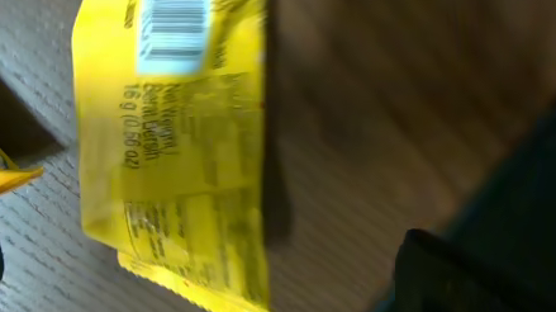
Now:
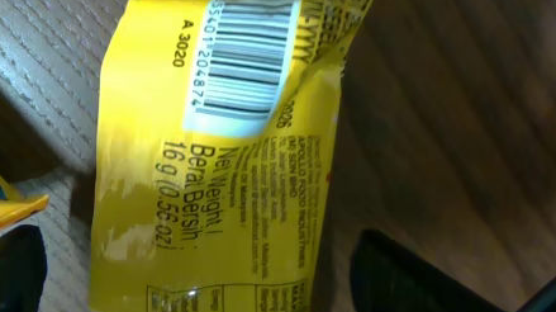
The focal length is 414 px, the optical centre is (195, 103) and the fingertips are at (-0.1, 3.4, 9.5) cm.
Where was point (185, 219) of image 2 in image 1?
[146, 143]
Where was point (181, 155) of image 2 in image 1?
[137, 94]
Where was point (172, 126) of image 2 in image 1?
[129, 73]
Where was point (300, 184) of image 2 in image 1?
[237, 111]
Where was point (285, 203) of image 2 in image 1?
[226, 127]
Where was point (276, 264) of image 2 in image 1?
[224, 175]
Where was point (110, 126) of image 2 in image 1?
[82, 79]
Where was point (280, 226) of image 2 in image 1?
[224, 145]
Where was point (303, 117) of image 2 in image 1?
[233, 59]
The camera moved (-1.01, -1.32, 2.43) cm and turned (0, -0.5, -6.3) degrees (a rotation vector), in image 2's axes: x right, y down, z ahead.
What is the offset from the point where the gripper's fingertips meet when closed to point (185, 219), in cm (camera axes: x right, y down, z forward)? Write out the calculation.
Match in image 1: (146, 143)
Lens distortion: small
With the camera's turn undone = (146, 143) rotated by (0, 0.5, 6.3) degrees = (146, 138)
Parallax in y = 138 - 219 = -81 px
Pixels from centre = 138 - 103 = 35 px
Depth = (focal length * move down - pixels from centre * move ahead) / parallax = (414 * (-1.32) - 35 * 2.43) / (-81) = (-546.48 - 85.05) / (-81) = -631.53 / (-81) = 7.8 cm
Right of the camera = (x - centre x) * depth / focal length = (185 - 195) * 7.8 / 414 = -0.2 cm
Down from the camera = (y - centre y) * depth / focal length = (219 - 103) * 7.8 / 414 = 2.2 cm
From the fingertips = (right, down, depth) - fingertips = (-0.2, 2.2, 7.8) - (-0.1, 3.4, 9.5) = (-0.1, -1.2, -1.7) cm
Between the fingers? no
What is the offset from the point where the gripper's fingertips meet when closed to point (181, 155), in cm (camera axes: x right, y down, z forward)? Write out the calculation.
Match in image 1: (137, 94)
Lens distortion: small
With the camera's turn undone = (137, 94) rotated by (0, 0.5, 6.3) degrees = (142, 88)
Parallax in y = 88 - 155 = -67 px
Pixels from centre = 88 - 103 = -15 px
Depth = (focal length * move down - pixels from centre * move ahead) / parallax = (414 * (-1.32) - (-15) * 2.43) / (-67) = (-546.48 - (-36.45)) / (-67) = -510.03 / (-67) = 7.6 cm
Right of the camera = (x - centre x) * depth / focal length = (181 - 195) * 7.6 / 414 = -0.3 cm
Down from the camera = (y - centre y) * depth / focal length = (155 - 103) * 7.6 / 414 = 1.0 cm
From the fingertips = (right, down, depth) - fingertips = (-0.3, 1.0, 7.6) - (-0.1, 3.4, 9.5) = (-0.2, -2.4, -1.9) cm
Between the fingers? no
